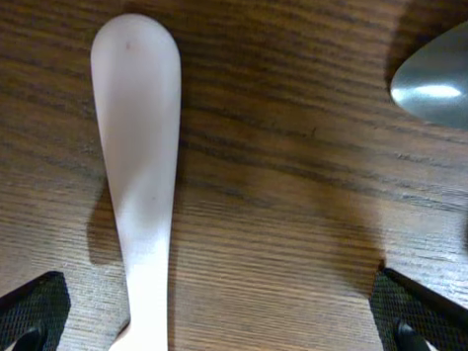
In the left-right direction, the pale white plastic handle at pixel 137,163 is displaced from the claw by 2.1 cm to the left.
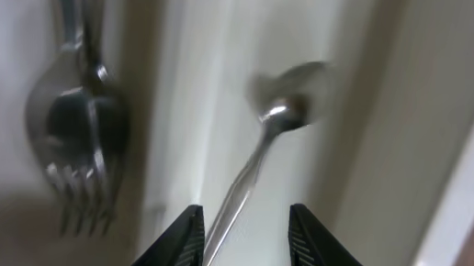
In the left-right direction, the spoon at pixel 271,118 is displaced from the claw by 1.1 cm to the right.
